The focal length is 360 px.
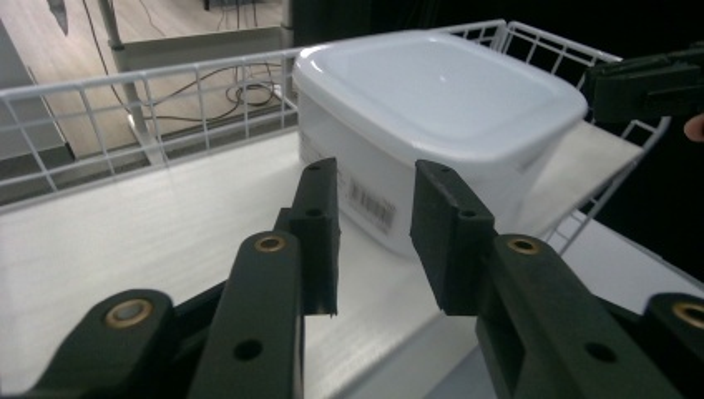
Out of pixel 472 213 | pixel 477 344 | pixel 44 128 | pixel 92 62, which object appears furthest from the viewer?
pixel 92 62

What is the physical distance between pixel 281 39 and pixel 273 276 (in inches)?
70.06

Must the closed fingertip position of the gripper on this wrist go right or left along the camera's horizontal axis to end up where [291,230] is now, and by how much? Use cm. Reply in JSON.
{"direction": "left", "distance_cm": 2.4}

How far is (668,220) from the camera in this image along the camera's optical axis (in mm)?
1085

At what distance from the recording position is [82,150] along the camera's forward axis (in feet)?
4.62

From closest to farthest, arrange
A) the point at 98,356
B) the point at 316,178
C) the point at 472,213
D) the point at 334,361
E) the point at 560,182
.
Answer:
1. the point at 98,356
2. the point at 472,213
3. the point at 316,178
4. the point at 334,361
5. the point at 560,182

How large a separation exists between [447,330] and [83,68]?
225.3 centimetres

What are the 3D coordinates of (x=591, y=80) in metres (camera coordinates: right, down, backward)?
(0.133, -0.066, -0.199)

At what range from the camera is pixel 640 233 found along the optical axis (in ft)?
3.83

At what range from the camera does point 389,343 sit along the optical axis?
5.47 inches

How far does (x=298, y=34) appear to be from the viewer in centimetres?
166.8

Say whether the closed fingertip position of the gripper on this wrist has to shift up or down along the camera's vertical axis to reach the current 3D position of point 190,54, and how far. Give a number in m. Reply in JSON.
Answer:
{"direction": "up", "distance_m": 0.594}

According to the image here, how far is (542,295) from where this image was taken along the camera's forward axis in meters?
0.06

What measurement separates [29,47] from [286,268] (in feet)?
8.80

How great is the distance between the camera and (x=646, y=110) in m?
0.18

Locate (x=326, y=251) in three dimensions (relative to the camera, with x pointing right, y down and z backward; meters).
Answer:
(-0.006, 0.012, -0.082)

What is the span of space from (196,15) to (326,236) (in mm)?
2815

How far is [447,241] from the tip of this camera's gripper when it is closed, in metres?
0.03

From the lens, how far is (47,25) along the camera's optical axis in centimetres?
217.0

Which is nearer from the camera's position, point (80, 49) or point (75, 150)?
point (75, 150)

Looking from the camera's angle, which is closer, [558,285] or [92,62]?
[558,285]

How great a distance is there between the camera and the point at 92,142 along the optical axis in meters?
1.47

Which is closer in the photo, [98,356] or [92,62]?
[98,356]

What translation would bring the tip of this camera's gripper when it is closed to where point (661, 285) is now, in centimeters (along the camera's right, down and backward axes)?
(38.5, 10.7, -34.5)

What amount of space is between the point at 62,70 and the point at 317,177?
2339 millimetres

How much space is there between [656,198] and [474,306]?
4.368 feet

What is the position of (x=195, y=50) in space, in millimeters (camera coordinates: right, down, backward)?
(-641, -608, -1463)
